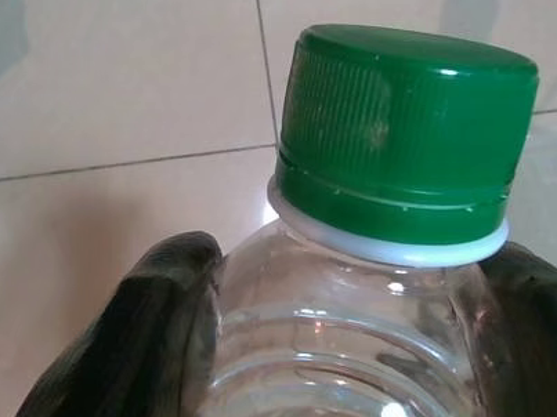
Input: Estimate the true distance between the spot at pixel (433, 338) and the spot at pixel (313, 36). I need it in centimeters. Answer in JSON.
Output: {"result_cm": 4.5}
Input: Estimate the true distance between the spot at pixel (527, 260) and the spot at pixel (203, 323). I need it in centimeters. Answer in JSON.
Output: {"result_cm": 5.1}
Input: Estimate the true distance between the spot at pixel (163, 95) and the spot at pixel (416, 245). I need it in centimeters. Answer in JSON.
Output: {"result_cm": 62.7}
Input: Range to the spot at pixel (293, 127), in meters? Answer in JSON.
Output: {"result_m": 0.071}
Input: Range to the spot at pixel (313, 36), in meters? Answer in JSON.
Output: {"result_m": 0.068}
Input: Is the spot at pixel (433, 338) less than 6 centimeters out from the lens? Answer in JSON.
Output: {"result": false}
